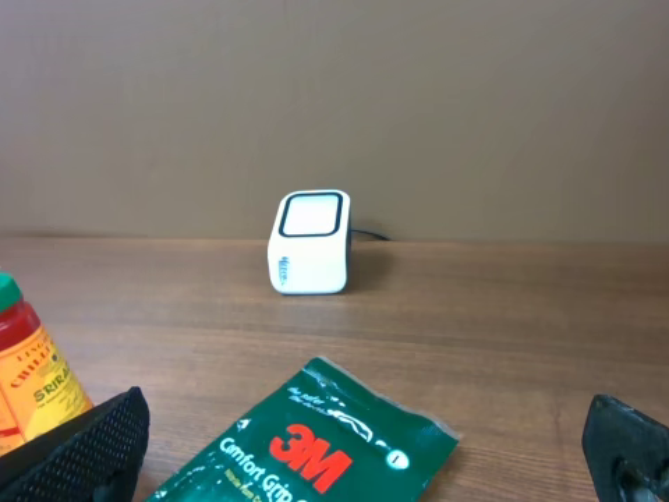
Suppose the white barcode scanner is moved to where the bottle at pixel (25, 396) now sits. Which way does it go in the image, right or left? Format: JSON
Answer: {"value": "left"}
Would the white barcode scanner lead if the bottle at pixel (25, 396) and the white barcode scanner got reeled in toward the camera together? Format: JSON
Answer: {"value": "no"}
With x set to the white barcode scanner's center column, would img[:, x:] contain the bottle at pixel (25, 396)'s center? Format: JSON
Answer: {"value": "no"}
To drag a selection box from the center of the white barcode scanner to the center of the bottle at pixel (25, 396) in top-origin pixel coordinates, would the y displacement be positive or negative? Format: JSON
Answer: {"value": "positive"}
